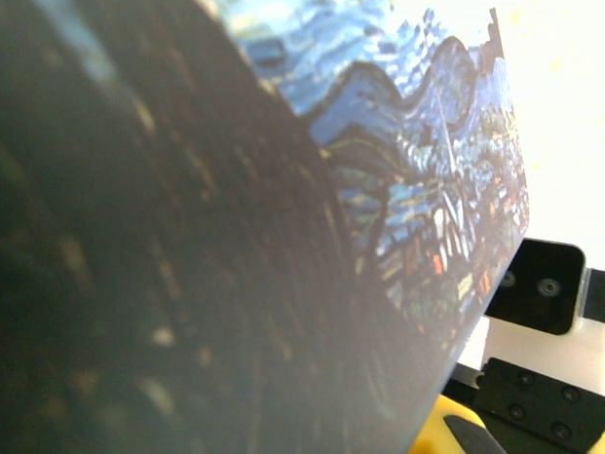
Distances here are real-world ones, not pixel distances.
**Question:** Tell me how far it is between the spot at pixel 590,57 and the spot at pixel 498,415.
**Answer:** 571 millimetres

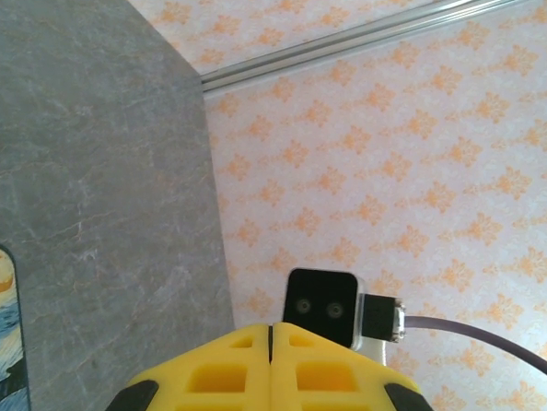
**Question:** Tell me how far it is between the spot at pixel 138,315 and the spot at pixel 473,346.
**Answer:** 556 millimetres

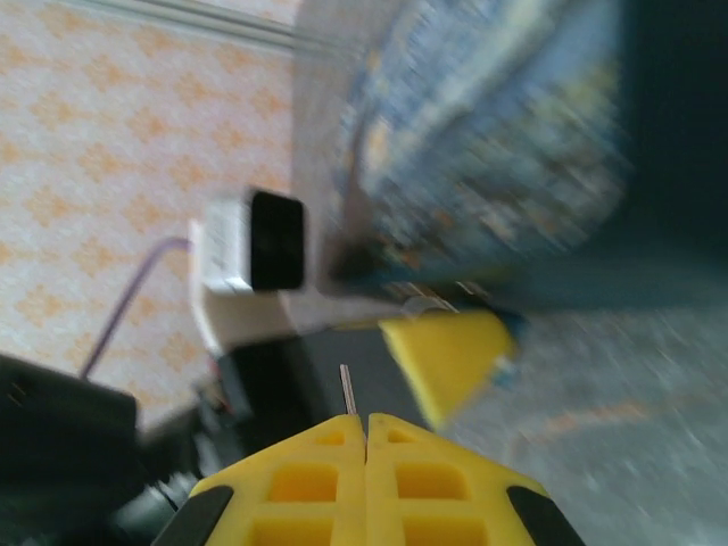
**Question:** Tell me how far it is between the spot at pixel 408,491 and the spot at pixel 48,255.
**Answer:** 728 millimetres

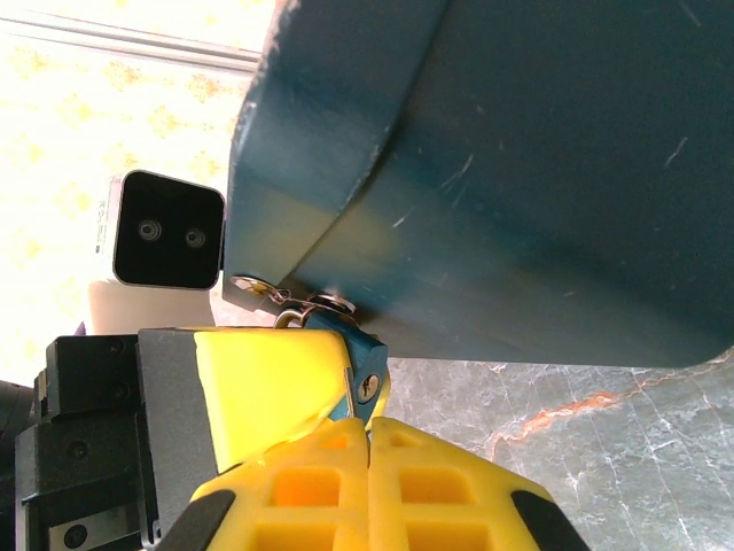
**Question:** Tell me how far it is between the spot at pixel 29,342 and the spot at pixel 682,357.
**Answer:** 756 millimetres

